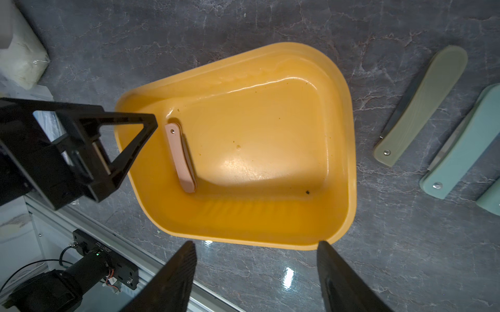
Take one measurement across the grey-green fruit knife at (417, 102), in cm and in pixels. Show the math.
True size: about 2.8 cm
Edges: (405, 93), (432, 113)
Size in pixels = sqrt((432 - 405)^2 + (113 - 93)^2) = 34 px
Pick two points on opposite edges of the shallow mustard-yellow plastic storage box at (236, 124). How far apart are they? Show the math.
True size: about 17.4 cm
Edges: (224, 59), (261, 245)
Size in pixels = sqrt((261 - 224)^2 + (245 - 59)^2) = 190 px
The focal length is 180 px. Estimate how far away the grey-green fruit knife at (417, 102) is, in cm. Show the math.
Distance from the camera = focal length * true size / size in pixels = 180 * 2.8 / 34 = 14.8 cm
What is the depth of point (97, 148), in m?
0.143
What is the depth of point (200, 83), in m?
0.184
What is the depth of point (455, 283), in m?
0.189
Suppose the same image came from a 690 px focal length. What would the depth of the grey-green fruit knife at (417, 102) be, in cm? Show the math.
Distance from the camera = focal length * true size / size in pixels = 690 * 2.8 / 34 = 56.8 cm
